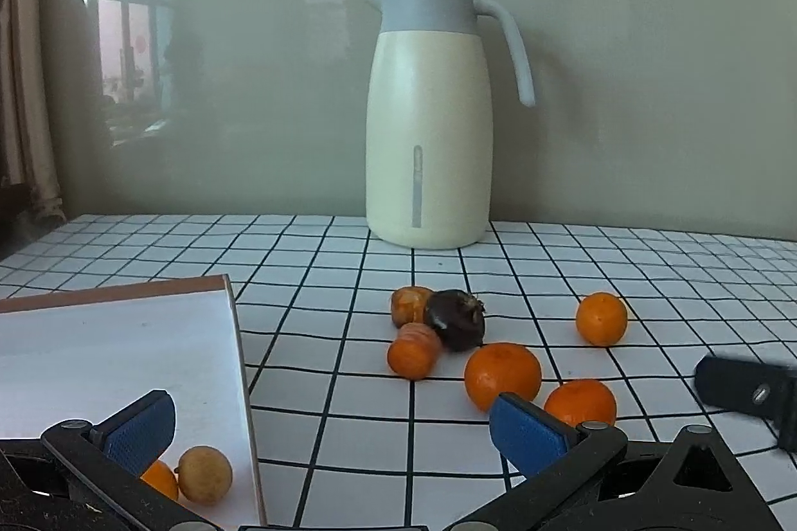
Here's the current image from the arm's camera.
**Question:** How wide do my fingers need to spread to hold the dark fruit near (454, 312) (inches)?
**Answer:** 1.5 in.

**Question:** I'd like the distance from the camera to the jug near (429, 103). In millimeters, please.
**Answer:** 414 mm.

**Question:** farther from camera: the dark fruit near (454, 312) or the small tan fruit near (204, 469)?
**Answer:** The dark fruit.

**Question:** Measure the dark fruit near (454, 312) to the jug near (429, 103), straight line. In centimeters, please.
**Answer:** 21.7 cm.

